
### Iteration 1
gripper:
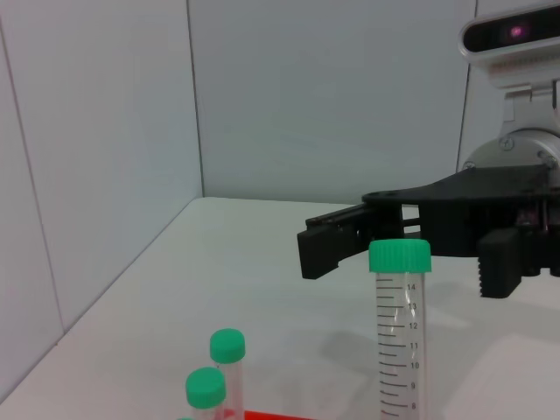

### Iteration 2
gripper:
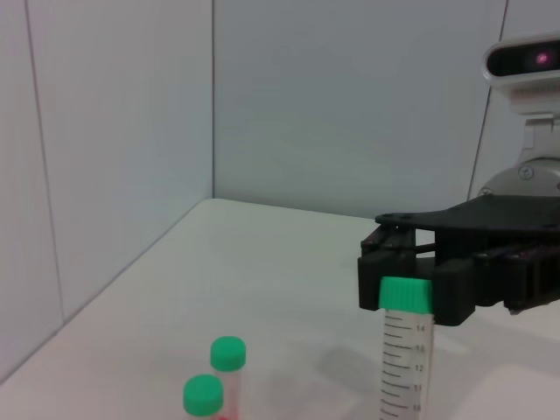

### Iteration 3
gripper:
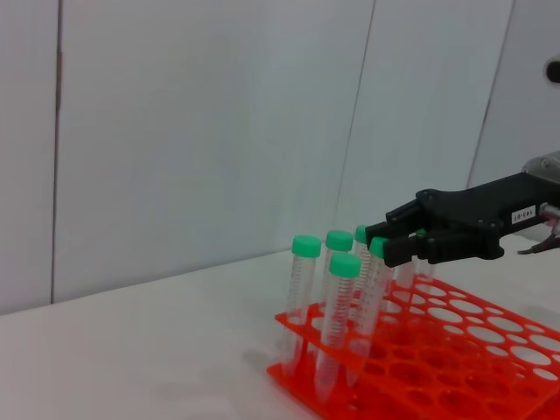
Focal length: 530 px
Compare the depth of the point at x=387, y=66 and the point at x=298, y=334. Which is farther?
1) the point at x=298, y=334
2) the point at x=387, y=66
2
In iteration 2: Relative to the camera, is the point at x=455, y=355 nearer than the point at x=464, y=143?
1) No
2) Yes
2
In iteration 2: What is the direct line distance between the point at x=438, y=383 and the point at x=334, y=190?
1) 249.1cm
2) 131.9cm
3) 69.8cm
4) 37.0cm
4
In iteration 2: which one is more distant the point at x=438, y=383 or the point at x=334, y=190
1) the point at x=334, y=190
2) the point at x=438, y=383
1
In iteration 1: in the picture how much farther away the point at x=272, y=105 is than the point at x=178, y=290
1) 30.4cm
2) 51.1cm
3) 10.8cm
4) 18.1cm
4
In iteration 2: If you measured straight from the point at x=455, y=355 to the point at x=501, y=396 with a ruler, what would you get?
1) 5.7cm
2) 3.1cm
1
